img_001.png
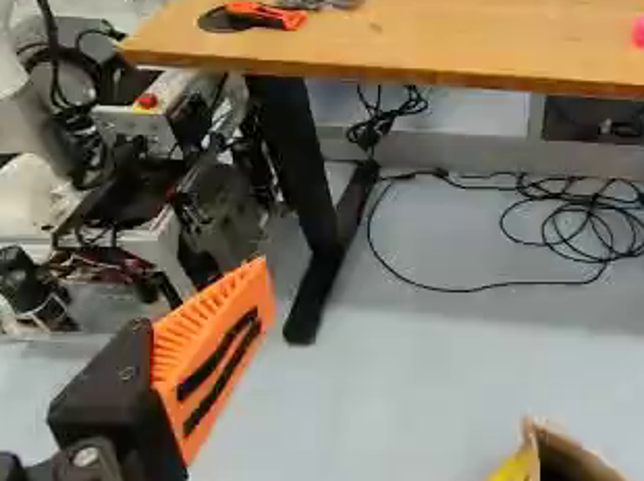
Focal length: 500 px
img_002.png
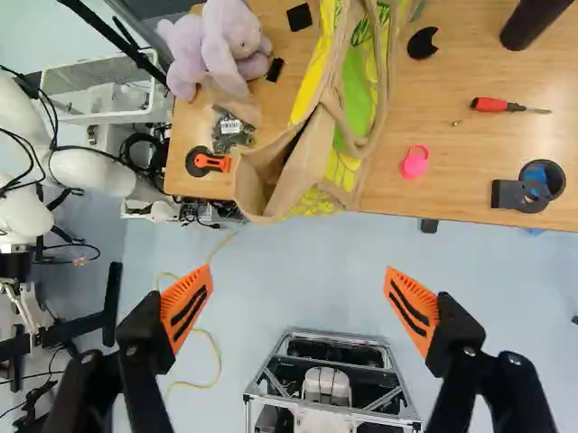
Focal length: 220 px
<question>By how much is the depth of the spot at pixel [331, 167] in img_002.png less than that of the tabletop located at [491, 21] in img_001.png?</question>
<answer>192 mm.</answer>
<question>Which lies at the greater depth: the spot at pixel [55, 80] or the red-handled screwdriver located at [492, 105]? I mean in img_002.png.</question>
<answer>The spot at pixel [55, 80].</answer>
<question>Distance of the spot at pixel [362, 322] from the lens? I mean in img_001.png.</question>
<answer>Roughly 1175 mm.</answer>
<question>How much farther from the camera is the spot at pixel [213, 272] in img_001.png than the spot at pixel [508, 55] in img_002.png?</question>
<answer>645 mm.</answer>
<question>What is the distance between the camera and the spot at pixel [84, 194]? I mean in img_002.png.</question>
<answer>Roughly 1664 mm.</answer>
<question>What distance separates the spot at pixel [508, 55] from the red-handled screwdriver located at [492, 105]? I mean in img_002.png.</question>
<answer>Roughly 142 mm.</answer>
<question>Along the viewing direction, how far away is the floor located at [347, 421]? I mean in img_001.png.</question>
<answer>Roughly 1036 mm.</answer>
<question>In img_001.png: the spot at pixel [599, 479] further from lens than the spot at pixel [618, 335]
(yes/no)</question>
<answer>No.</answer>
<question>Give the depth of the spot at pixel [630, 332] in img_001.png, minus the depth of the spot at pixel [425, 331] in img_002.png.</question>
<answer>874 mm.</answer>
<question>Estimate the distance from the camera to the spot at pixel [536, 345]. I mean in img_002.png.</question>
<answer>Roughly 1010 mm.</answer>
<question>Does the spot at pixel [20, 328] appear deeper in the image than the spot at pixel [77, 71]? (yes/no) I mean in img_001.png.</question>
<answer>Yes.</answer>
